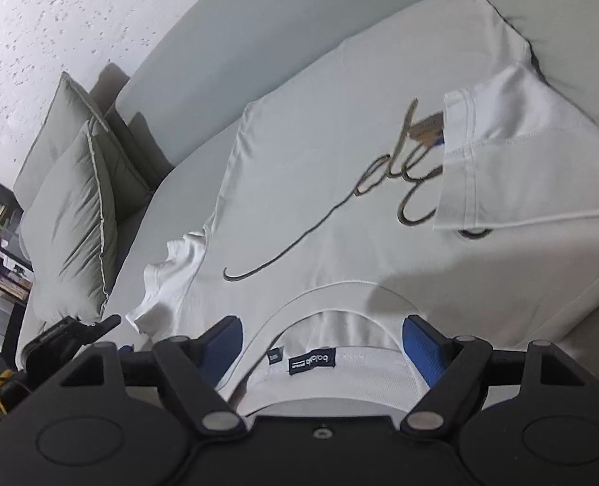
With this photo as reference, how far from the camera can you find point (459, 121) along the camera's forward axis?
0.22 meters

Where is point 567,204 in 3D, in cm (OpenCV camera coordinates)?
(13.5, -2.0, 13.7)

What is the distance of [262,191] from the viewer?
39.1cm

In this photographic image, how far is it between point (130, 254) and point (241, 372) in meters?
0.56

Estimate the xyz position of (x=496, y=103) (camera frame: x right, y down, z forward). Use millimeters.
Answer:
(140, -101, 206)

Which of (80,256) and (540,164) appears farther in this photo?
(80,256)

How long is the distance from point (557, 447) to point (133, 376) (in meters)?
0.10

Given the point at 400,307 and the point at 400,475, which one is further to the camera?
the point at 400,307

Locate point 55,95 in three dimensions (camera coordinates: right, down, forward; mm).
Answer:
(-696, -406, 734)

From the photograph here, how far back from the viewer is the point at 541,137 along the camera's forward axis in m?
0.17

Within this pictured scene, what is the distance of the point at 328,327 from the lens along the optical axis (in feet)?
0.64

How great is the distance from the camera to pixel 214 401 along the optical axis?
0.208ft

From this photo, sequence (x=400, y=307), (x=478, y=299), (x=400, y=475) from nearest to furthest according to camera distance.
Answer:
(x=400, y=475)
(x=478, y=299)
(x=400, y=307)

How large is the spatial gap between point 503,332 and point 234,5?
0.66m

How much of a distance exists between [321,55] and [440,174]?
42.9 cm

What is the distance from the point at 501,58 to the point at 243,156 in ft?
1.20

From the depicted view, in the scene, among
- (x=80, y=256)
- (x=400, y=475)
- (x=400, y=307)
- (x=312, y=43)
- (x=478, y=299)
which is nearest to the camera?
(x=400, y=475)

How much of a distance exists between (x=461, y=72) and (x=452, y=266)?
0.21 metres

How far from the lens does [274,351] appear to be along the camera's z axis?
0.21m

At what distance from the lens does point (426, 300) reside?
164 mm

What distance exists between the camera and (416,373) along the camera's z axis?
0.14 meters

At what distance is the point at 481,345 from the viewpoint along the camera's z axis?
0.09 meters

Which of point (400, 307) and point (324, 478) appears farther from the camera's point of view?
point (400, 307)
